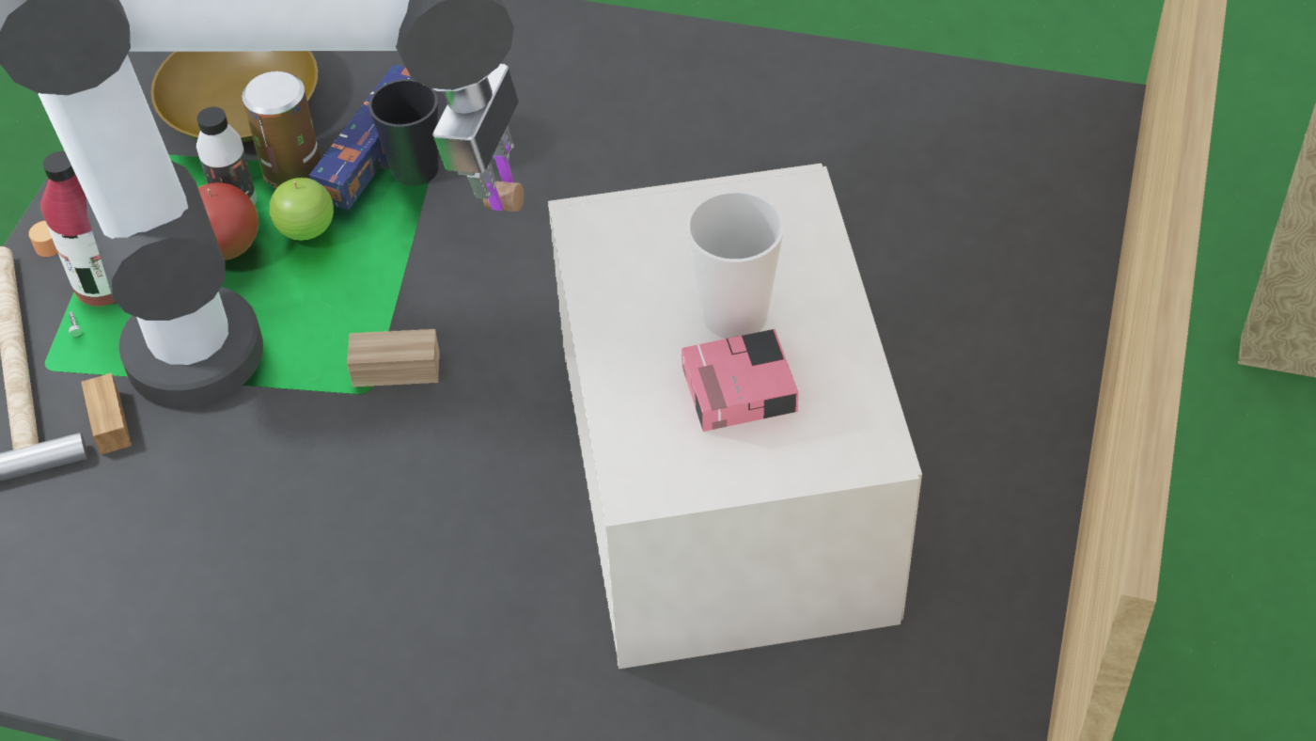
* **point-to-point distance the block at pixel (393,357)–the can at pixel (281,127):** 0.31 m
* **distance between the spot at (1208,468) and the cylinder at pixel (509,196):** 1.37 m
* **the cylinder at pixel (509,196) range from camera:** 1.95 m
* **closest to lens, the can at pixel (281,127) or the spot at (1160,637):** The can at pixel (281,127)
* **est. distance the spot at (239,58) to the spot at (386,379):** 0.53 m
